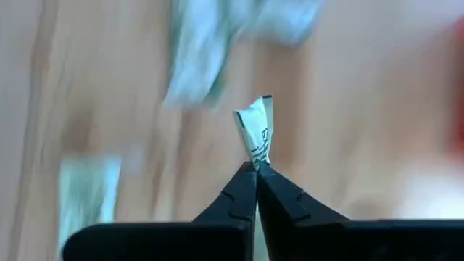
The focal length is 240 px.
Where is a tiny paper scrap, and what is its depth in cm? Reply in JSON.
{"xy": [89, 173], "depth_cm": 15.2}
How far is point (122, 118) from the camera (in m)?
0.16
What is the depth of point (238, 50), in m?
0.17
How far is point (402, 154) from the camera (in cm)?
18.6
